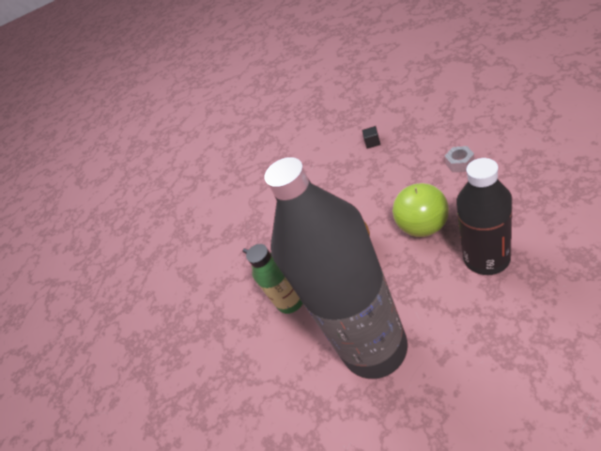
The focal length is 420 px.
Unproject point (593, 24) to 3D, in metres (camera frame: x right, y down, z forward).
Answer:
(0.552, -0.379, 0.786)

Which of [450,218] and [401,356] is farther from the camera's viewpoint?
[450,218]

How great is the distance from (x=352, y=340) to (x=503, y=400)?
0.583 ft

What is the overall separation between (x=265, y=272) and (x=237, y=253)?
0.195 metres

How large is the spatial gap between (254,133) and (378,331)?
2.113ft

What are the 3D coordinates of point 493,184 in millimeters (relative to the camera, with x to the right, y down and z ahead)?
(207, -44, 446)

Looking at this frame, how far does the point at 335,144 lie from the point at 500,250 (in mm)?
414

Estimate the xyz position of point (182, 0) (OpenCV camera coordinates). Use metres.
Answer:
(-0.535, -1.021, 1.890)

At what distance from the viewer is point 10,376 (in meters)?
0.729

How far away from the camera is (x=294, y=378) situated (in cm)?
54.3

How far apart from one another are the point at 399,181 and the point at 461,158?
0.348 feet

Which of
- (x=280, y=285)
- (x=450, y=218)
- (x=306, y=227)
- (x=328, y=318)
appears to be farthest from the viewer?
(x=450, y=218)

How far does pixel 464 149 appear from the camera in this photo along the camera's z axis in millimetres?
668

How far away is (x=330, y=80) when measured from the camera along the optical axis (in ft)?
3.252

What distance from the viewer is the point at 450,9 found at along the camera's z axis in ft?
3.299

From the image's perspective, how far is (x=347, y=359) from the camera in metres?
0.478

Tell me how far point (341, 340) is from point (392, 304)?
6.6cm

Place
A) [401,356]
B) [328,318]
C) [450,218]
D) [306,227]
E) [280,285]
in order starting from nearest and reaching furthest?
[306,227] → [328,318] → [401,356] → [280,285] → [450,218]

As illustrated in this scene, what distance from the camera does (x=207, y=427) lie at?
0.541 metres

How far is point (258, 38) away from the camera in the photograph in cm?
130.6

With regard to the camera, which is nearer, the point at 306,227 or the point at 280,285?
the point at 306,227

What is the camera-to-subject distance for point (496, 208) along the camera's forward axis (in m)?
0.454

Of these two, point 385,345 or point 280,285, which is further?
point 280,285
